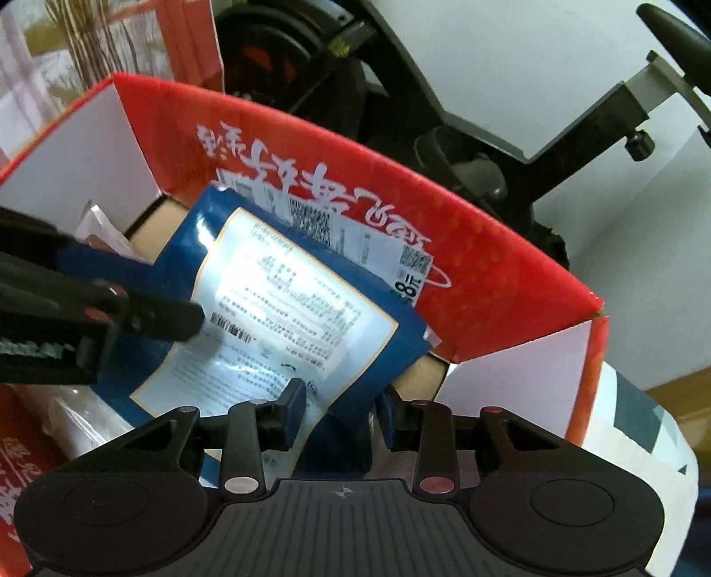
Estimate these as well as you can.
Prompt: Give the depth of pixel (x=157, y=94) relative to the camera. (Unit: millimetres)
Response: approximately 132 mm

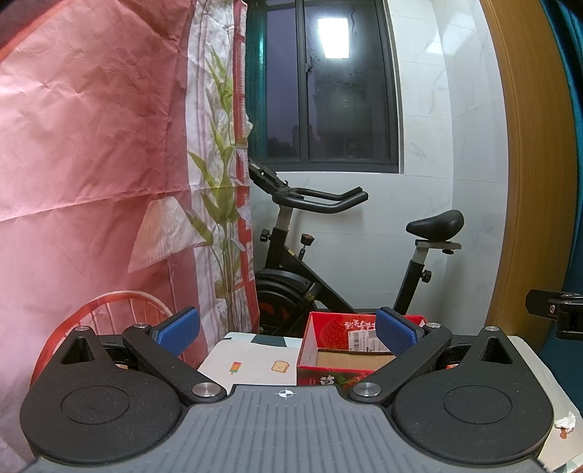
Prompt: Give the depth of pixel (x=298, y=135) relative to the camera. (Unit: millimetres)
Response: approximately 1415 mm

